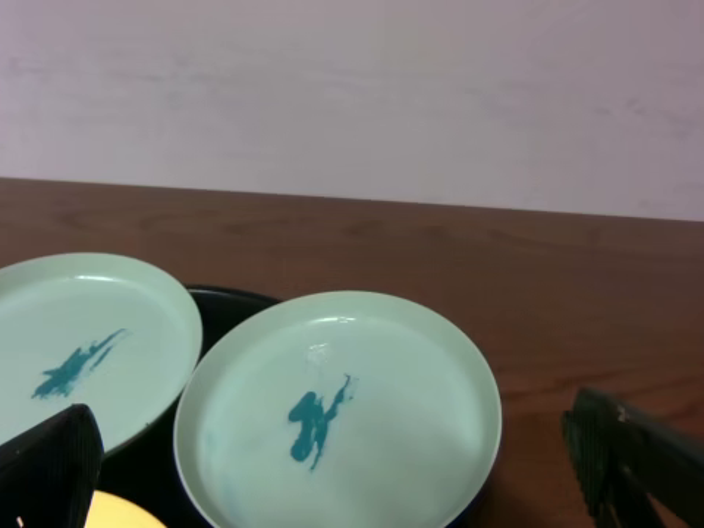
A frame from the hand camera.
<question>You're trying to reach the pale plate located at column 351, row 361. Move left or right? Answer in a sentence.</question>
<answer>For the pale plate located at column 351, row 361, it's right.</answer>
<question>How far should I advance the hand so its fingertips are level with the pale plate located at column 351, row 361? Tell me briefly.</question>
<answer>Still 0.185 m.</answer>
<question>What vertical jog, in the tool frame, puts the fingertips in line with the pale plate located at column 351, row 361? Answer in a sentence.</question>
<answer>Shift 0.118 m down.</answer>
